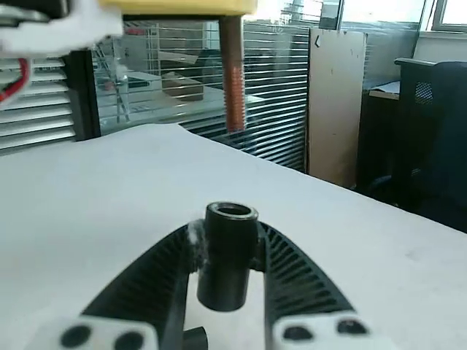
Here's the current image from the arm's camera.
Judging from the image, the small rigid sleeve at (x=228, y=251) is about 43 mm long.
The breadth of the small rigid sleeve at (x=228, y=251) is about 21 mm.
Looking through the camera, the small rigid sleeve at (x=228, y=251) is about 121 mm away.
